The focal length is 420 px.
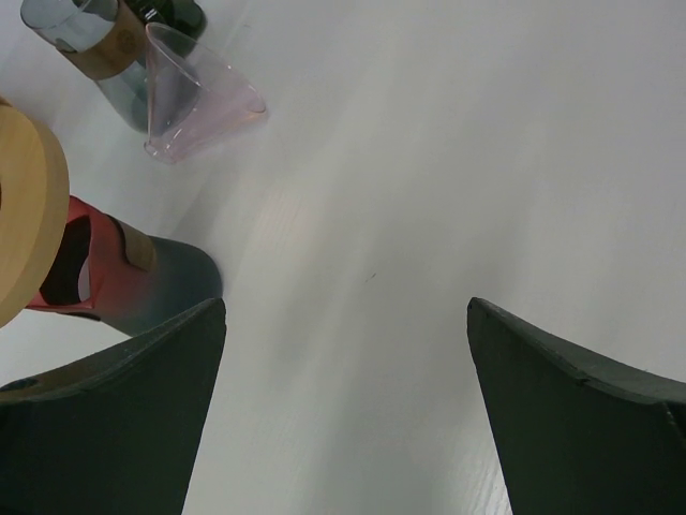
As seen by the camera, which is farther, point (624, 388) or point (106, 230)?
point (106, 230)

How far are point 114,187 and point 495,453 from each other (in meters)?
0.420

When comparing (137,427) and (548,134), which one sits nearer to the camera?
(137,427)

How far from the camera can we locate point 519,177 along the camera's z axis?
0.321 m

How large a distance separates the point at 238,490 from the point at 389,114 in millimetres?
325

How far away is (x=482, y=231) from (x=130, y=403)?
0.277 meters

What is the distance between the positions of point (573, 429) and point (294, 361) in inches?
10.24

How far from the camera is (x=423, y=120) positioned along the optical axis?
0.358m

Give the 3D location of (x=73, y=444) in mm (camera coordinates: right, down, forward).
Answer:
(-45, 30, 68)

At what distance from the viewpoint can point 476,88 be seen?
35.5 centimetres

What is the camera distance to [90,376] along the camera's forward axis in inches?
3.20

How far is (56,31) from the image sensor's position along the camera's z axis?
32.9cm

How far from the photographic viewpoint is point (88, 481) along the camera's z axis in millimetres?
73

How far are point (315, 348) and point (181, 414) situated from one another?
211 millimetres

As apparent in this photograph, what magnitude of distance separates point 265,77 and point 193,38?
11.4 centimetres

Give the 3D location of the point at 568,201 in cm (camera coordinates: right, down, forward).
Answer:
(16.2, -4.4, 30.6)

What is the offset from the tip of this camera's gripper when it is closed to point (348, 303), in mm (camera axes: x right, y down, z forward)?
(2, 16, 175)

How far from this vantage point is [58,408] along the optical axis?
65 millimetres

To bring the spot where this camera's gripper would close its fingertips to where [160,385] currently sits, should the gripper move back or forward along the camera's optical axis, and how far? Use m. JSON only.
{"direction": "back", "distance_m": 0.050}

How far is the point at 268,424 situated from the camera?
0.312 meters

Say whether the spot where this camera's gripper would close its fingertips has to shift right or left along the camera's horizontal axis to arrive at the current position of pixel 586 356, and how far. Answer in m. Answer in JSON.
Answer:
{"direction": "right", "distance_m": 0.054}

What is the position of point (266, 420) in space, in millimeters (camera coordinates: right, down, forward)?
(-61, 119, 313)

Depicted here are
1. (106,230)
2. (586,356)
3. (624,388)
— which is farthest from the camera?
(106,230)

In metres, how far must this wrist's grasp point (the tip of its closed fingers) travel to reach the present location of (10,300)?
0.157

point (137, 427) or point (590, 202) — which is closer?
point (137, 427)

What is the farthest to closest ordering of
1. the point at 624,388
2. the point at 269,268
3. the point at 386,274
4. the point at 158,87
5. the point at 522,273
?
the point at 158,87 > the point at 269,268 > the point at 386,274 > the point at 522,273 > the point at 624,388

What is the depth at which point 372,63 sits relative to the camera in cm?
39.0
